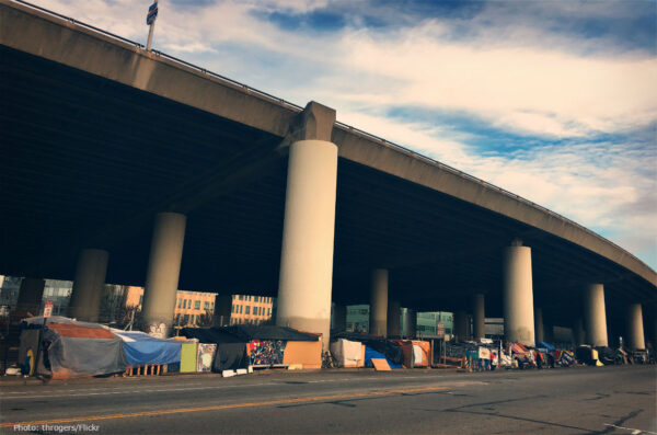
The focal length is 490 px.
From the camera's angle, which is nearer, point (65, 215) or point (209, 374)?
point (209, 374)

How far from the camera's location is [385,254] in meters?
62.9

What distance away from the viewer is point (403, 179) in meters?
36.4

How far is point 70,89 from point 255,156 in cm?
1163

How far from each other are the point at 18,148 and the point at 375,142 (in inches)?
957

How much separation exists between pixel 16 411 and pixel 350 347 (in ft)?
67.3

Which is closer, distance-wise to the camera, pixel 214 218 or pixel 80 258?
pixel 214 218

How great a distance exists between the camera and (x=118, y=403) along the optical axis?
1260 cm

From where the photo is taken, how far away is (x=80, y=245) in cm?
5569

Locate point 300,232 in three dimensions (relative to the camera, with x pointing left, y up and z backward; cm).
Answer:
(168, -92, -2975)

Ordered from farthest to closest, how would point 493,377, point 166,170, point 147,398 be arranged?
point 166,170
point 493,377
point 147,398

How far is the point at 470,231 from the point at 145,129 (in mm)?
33611

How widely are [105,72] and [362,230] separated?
32.2 meters

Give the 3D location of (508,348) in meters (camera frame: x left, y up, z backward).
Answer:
(-14.69, -10.71, -40.25)

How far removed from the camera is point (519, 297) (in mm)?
49188

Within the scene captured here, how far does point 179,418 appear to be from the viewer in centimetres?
1062

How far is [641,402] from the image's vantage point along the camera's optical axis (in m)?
17.1

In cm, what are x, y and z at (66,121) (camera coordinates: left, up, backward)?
(1566, 575, -2947)

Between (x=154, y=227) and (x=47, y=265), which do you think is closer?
(x=154, y=227)

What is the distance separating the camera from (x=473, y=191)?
41.4 m

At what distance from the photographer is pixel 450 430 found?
407 inches

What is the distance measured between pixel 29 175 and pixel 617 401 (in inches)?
1583

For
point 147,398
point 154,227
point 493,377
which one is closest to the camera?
point 147,398
